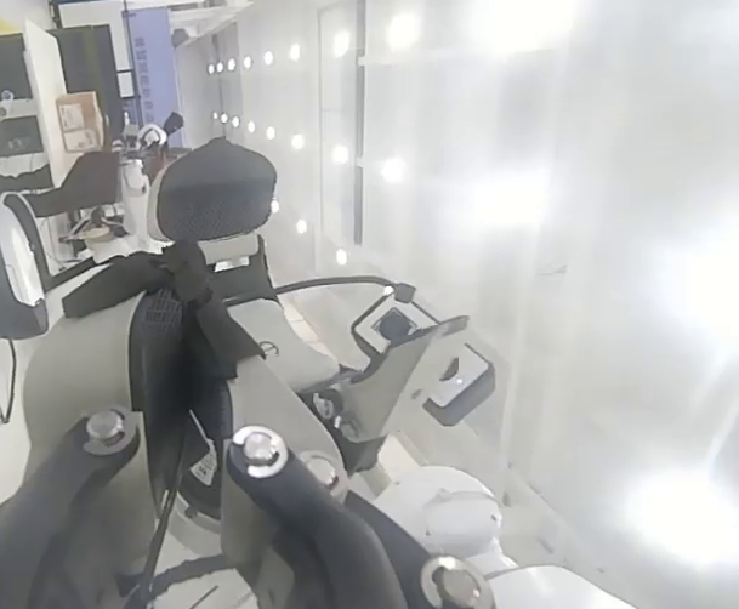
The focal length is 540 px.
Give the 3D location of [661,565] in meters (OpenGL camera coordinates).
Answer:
(1.773, -1.738, -4.360)

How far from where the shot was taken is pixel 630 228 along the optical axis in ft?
14.039

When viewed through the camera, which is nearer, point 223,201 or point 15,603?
point 15,603

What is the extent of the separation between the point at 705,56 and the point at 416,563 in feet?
14.399

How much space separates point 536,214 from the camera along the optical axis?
482.4 centimetres

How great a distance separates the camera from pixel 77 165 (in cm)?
213.4

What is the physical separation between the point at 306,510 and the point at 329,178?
694.4 centimetres

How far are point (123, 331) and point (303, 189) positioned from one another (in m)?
7.106

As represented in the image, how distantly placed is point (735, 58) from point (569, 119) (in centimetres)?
96.2

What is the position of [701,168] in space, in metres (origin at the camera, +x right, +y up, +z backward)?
(1.768, 0.783, -3.926)

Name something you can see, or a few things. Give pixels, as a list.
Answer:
- black zip tie (186, 275)

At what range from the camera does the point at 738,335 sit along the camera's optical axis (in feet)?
12.731

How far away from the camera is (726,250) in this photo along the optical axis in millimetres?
3884

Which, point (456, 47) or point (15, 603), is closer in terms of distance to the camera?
point (15, 603)

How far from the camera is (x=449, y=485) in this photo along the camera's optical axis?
24.53 inches

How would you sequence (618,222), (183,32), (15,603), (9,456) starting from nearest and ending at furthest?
(15,603)
(9,456)
(618,222)
(183,32)

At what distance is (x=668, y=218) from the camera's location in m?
4.099

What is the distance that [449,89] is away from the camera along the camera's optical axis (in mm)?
5382
